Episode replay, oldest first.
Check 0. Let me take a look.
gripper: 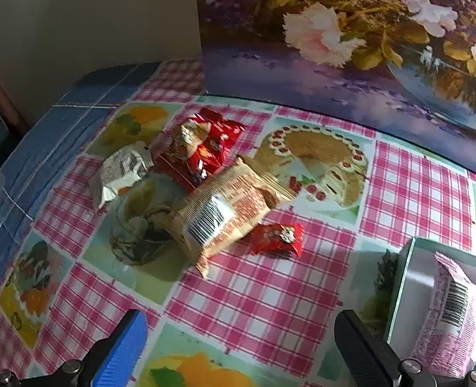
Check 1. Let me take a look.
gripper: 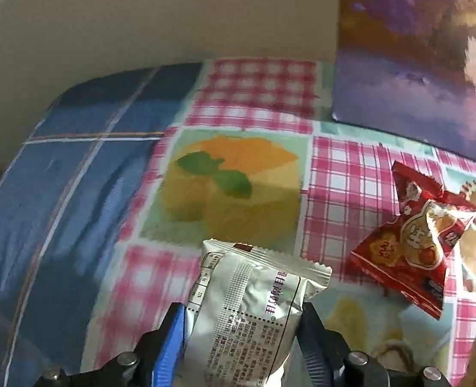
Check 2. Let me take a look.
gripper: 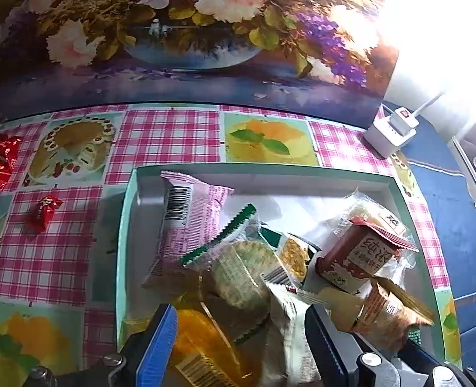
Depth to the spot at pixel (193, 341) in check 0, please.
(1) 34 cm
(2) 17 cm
2
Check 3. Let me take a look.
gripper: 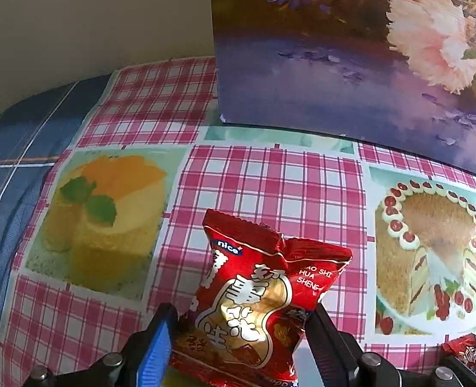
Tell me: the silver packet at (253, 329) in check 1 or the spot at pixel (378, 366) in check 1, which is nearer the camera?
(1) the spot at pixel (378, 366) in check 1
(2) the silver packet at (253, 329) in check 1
1
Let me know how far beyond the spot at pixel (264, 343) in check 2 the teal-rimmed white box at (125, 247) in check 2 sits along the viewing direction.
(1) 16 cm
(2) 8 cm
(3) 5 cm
3
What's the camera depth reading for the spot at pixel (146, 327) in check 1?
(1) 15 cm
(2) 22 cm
1
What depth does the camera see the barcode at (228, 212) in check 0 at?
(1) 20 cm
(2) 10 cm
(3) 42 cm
1
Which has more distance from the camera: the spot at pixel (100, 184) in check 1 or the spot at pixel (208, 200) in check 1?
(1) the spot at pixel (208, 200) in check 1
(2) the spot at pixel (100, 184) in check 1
2
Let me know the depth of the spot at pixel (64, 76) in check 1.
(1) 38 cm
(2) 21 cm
1
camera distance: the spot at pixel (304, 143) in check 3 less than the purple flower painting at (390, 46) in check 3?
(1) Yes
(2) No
2
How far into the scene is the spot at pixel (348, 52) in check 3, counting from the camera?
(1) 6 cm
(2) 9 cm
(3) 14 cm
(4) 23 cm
3
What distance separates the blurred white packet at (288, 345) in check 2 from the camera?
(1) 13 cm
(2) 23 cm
1
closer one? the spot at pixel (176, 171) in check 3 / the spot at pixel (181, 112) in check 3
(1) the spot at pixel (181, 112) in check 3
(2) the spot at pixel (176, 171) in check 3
2
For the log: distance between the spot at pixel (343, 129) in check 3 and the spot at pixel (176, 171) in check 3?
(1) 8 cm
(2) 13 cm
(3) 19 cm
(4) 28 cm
2
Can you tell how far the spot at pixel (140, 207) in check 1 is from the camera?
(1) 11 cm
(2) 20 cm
2
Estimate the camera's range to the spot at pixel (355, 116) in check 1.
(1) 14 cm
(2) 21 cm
2
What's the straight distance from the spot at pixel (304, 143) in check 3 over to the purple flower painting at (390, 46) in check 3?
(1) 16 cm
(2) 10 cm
2
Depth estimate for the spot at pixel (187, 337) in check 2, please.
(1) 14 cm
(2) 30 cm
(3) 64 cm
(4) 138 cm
1
